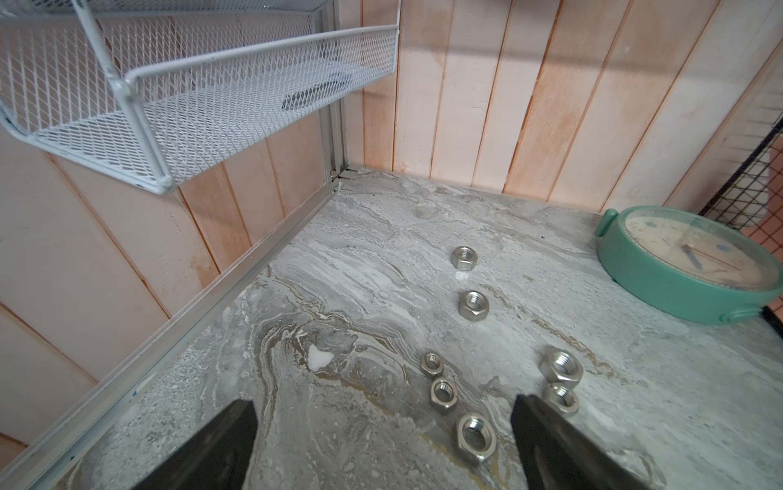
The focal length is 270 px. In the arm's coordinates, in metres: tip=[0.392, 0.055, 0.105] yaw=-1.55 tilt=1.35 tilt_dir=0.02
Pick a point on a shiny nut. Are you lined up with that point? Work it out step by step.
Shiny nut: at (441, 386)
Going straight down, the gripper lands at: (381, 484)
Gap right in the picture: about 0.042 m
Gap up in the picture: about 0.051 m
Picture right, in the arm's axes = (cos(yaw), sin(yaw)) = (cos(-1.55), sin(-1.55)) = (0.021, -1.000)
Picture up, in the arm's axes = (-sin(yaw), cos(yaw)) = (1.000, 0.021)
Move = gap right * picture right + gap up * picture up = 0.042 * (0.021, -1.000) + 0.051 * (1.000, 0.021) = (0.052, -0.041) m
Goal = tip + move = (0.392, 0.055) + (0.052, -0.041) = (0.444, 0.014) m
Length of the move = sqrt(0.052^2 + (-0.041)^2) = 0.066 m
Lined up (within 0.02 m)? 0.066 >= 0.02, so no
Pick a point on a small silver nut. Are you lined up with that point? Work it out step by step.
Small silver nut: at (561, 368)
Going straight down, the gripper lands at: (381, 484)
Gap right in the picture: about 0.132 m
Gap up in the picture: about 0.063 m
Picture right, in the arm's axes = (cos(yaw), sin(yaw)) = (cos(-1.55), sin(-1.55)) = (0.021, -1.000)
Picture up, in the arm's axes = (-sin(yaw), cos(yaw)) = (1.000, 0.021)
Move = gap right * picture right + gap up * picture up = 0.132 * (0.021, -1.000) + 0.063 * (1.000, 0.021) = (0.066, -0.131) m
Goal = tip + move = (0.392, 0.055) + (0.066, -0.131) = (0.458, -0.076) m
Length of the move = sqrt(0.066^2 + (-0.131)^2) = 0.147 m
Lined up (within 0.02 m)? 0.147 >= 0.02, so no
